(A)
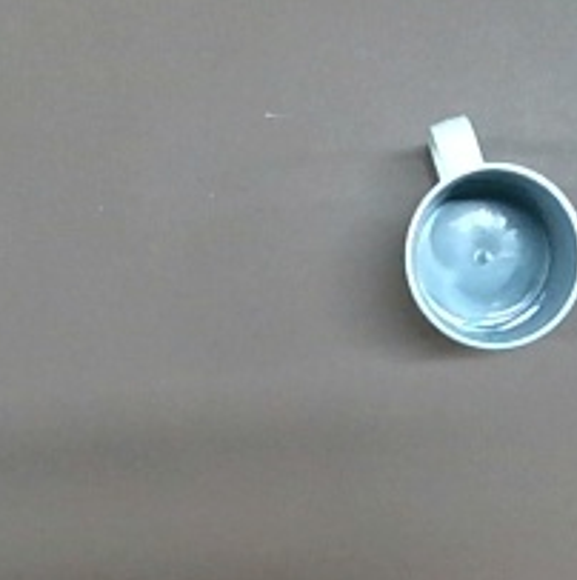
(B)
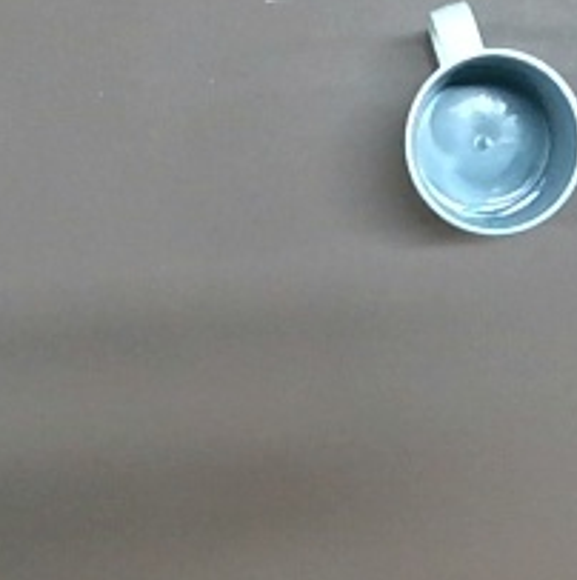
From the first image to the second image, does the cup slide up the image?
Yes
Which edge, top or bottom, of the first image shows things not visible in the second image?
Top
